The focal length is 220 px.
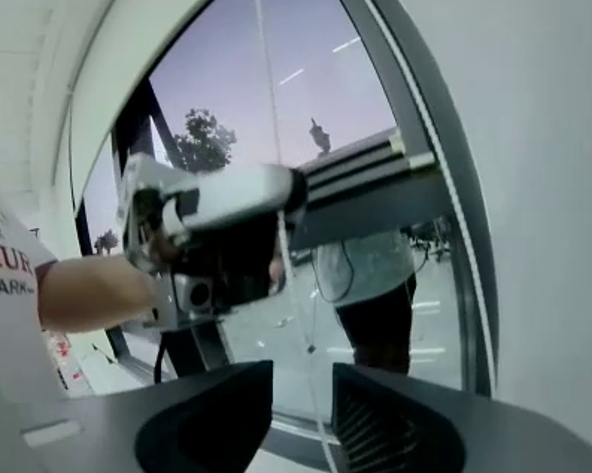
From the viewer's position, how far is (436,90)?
217 mm

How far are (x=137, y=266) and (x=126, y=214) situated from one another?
42mm

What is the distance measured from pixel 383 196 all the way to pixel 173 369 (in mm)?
865

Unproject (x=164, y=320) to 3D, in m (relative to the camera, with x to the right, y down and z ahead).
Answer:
(-0.108, 0.067, 0.163)

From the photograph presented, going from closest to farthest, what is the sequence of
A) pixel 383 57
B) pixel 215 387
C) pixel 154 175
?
pixel 215 387
pixel 154 175
pixel 383 57

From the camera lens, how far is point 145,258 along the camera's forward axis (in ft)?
0.507

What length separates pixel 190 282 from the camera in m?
0.160

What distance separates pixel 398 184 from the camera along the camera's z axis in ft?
0.966

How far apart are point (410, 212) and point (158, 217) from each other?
297 mm

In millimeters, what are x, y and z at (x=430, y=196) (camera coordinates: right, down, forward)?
(180, -57, 276)

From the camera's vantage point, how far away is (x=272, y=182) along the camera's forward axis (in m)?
0.118

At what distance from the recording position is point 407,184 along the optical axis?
28.9 cm

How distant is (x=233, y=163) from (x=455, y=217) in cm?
43.7

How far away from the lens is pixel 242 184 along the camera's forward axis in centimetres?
12.3

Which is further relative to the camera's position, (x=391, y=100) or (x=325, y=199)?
(x=325, y=199)

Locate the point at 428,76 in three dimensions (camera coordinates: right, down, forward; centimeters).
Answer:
(15.6, -19.4, 21.8)

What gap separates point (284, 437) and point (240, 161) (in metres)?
0.806

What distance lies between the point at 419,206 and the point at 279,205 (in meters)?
0.240

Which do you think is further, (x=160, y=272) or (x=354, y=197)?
(x=354, y=197)

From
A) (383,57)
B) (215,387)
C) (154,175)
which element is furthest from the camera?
(383,57)

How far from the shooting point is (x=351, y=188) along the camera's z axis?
0.320m

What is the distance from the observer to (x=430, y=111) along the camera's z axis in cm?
22.6

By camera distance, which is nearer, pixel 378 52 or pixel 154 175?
pixel 154 175
